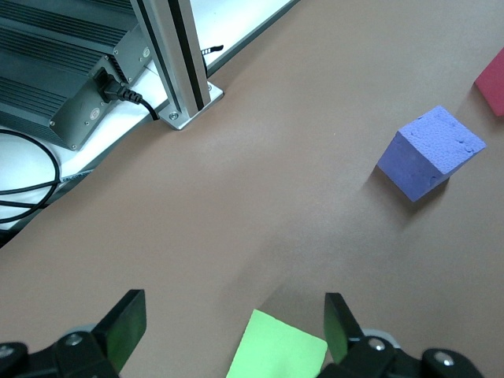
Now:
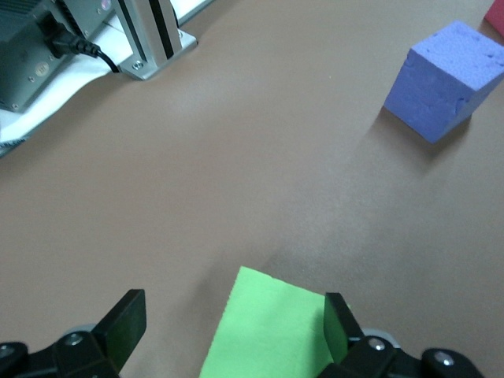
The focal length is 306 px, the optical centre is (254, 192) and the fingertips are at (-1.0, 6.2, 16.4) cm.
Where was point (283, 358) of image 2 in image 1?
out of view
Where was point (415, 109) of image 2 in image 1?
[400, 174]
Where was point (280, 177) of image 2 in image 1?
[286, 224]
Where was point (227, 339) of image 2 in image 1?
[241, 375]
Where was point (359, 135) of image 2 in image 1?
[354, 190]
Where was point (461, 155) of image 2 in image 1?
[435, 214]
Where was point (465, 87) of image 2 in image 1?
[437, 170]
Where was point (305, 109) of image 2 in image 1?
[311, 164]
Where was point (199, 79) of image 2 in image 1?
[224, 130]
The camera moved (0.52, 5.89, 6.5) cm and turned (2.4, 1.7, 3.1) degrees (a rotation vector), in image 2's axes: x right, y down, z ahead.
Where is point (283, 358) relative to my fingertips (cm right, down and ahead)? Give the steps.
Match in image 1: out of view, so can't triangulate
Depth by eye ≈ 14.2 cm
Right of the camera = (x − centre x) × depth / focal length = (283 − 254) × 14.2 / 306 = 1.3 cm
Down from the camera = (y − centre y) × depth / focal length = (358 − 192) × 14.2 / 306 = 7.7 cm
Offset = (right, down, depth) − fingertips = (1.3, 7.7, 14.2) − (-1.0, 6.2, 16.4) = (2.3, 1.5, -2.2) cm
Between the fingers? maybe
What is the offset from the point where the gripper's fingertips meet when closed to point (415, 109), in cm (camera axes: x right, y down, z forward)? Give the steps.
Match in image 1: (400, 174)
Lens distortion: small
Corrected for the turn = (400, 174) rotated by (-2.4, -1.7, -3.1) degrees = (388, 179)
Shift in y = 179 − 109 = 70 px
Pixels from centre = 179 − 192 = -13 px
Depth = (focal length × move down − pixels from centre × move ahead) / shift = (306 × 5.89 − (-13) × 6.5) / 70 = (1802.34 − (-84.5)) / 70 = 1886.84 / 70 = 27.0 cm
Right of the camera ≈ 14.4 cm
Down from the camera ≈ -7.4 cm
Offset = (right, down, depth) − fingertips = (14.4, -7.4, 27.0) − (-1.0, 6.2, 16.4) = (15.4, -13.6, 10.6) cm
Between the fingers? no
